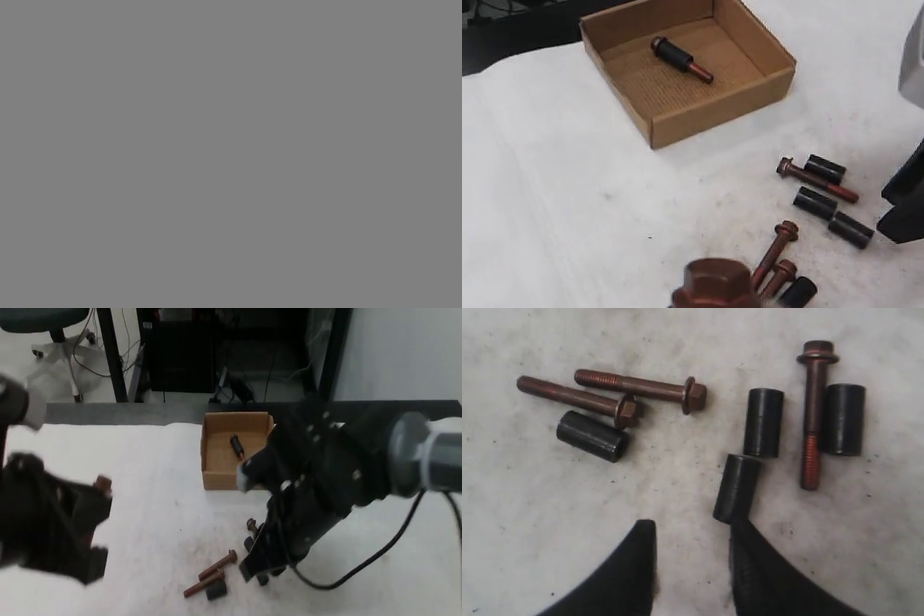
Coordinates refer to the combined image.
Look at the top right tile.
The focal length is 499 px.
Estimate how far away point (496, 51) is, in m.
0.517
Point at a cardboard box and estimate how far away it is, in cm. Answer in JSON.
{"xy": [723, 106], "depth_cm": 45.7}
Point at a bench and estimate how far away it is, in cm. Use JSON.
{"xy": [532, 235], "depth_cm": 39.9}
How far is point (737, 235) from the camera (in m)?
0.412
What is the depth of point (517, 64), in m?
0.507
